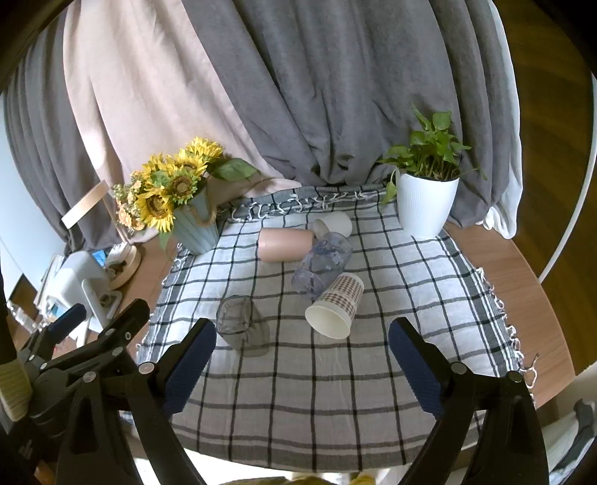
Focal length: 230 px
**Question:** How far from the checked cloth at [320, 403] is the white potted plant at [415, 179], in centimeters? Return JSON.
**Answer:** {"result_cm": 40.4}

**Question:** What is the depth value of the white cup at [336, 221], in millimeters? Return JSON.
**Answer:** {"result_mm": 461}

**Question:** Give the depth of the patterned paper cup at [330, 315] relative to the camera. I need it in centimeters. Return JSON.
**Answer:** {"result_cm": 31.2}

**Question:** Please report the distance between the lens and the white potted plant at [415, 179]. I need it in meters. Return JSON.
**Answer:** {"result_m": 0.368}

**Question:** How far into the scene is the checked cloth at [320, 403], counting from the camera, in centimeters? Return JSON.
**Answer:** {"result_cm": 27.4}

